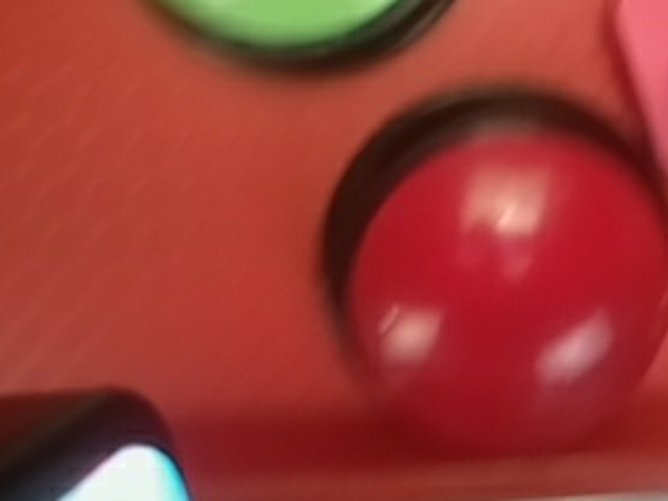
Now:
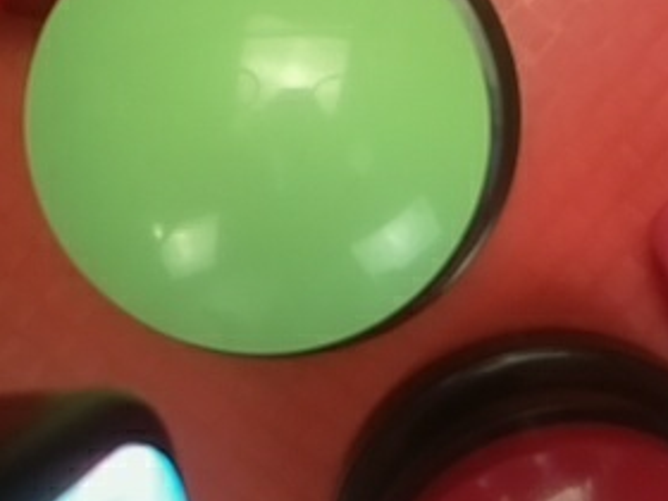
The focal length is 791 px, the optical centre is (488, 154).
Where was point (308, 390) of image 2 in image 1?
[312, 115]
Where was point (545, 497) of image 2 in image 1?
[498, 178]
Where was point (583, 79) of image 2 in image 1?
out of view
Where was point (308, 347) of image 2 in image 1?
[315, 32]
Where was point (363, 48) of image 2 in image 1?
out of view
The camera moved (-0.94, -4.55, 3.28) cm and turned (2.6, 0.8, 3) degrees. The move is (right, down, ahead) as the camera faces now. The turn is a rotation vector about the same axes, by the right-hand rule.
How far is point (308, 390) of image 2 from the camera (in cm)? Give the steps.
In image 1: (312, 115)
Lens distortion: small
Corrected for the turn = (312, 115) rotated by (-2.6, -0.8, -3) degrees = (300, 160)
Parallax in y = 160 - 390 = -230 px
Pixels from centre = 160 - 154 = 6 px
Depth = (focal length * move down - pixels from centre * move ahead) / parallax = (791 * (-4.55) - 6 * 3.28) / (-230) = (-3599.05 - 19.68) / (-230) = -3618.73 / (-230) = 15.7 cm
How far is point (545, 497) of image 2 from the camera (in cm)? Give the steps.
In image 1: (498, 178)
Lens distortion: small
Corrected for the turn = (498, 178) rotated by (-2.6, -0.8, -3) degrees = (489, 214)
Parallax in y = 214 - 497 = -283 px
Pixels from centre = 214 - 154 = 60 px
Depth = (focal length * move down - pixels from centre * move ahead) / parallax = (791 * (-4.55) - 60 * 3.28) / (-283) = (-3599.05 - 196.8) / (-283) = -3795.85 / (-283) = 13.4 cm
